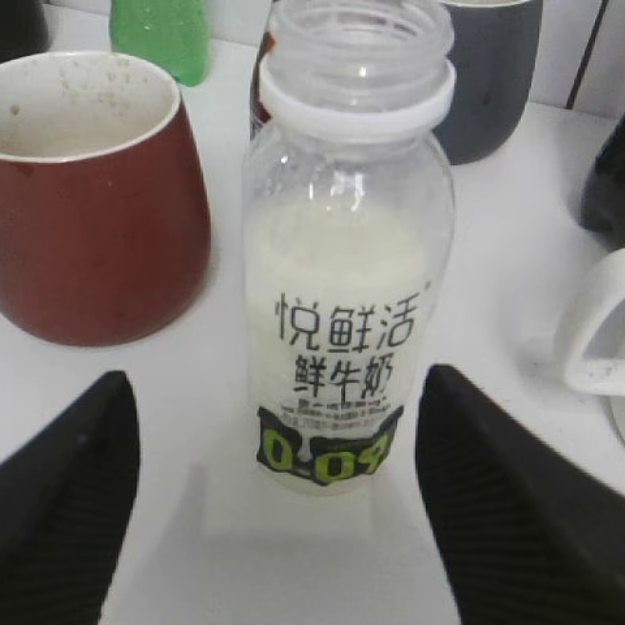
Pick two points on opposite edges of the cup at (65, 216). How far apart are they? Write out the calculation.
True size ≈ 10.8 cm
Edge pixels: (21, 59), (102, 344)
Apparent size = √((102 - 21)² + (344 - 59)²) = 296 px
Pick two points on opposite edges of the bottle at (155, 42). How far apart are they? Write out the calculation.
True size ≈ 5.8 cm
Edge pixels: (112, 42), (208, 42)
Apparent size = 208 - 112 = 96 px
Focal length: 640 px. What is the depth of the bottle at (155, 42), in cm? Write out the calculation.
Depth = focal length · true size / apparent size = 640 · 5.8 / 96 = 38.7 cm
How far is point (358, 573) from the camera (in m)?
0.181
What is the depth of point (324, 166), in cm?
13.1
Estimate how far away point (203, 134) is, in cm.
36.5
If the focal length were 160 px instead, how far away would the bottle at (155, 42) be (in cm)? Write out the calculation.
Depth = focal length · true size / apparent size = 160 · 5.8 / 96 = 9.7 cm
